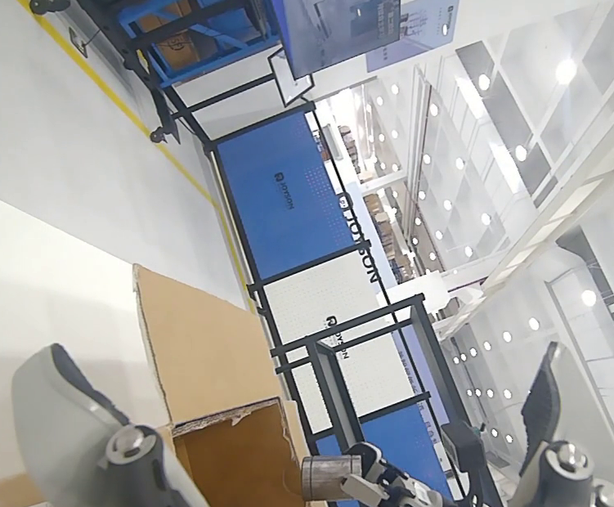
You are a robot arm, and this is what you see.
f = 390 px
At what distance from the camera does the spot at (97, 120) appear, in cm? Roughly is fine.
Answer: 229 centimetres from the camera.
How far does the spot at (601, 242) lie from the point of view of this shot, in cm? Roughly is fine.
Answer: 467 centimetres.
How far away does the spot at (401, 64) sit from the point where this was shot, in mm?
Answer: 3998 millimetres or so.
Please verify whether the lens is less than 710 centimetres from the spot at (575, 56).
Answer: Yes
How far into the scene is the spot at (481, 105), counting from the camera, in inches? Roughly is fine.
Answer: Estimated at 196 inches.
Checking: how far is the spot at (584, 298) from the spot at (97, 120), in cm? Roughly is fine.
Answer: I'd say 567 centimetres.
